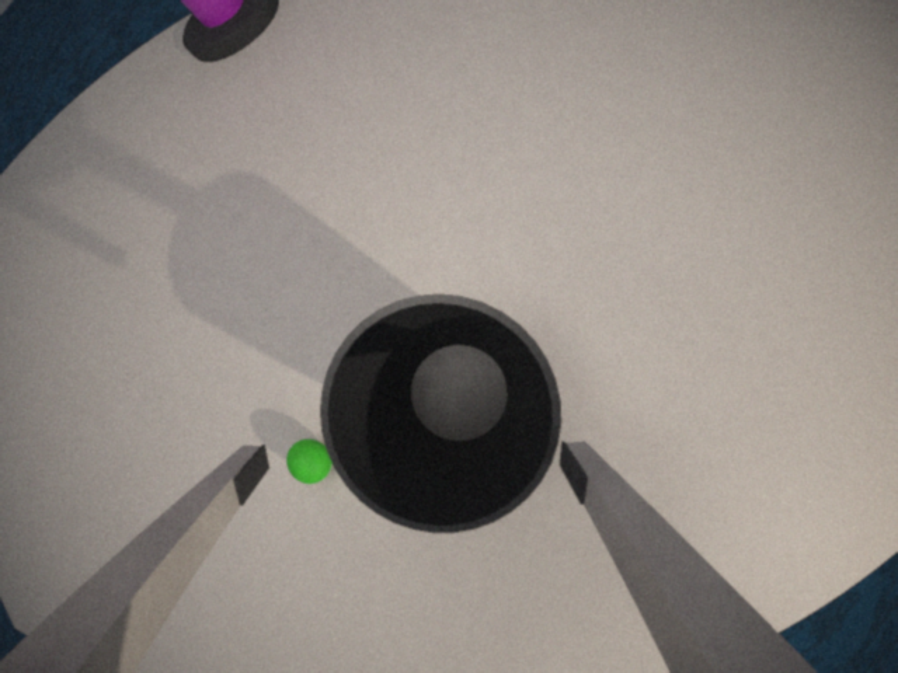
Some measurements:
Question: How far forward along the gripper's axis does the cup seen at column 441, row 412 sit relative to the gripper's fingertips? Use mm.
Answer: 90 mm

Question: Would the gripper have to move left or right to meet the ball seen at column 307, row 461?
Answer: left

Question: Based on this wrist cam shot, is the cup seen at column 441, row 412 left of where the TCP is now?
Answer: no

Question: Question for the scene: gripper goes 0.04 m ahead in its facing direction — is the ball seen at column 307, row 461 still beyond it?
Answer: yes

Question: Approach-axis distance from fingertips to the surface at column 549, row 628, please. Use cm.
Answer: 5.1 cm

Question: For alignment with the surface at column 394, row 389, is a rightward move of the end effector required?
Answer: no

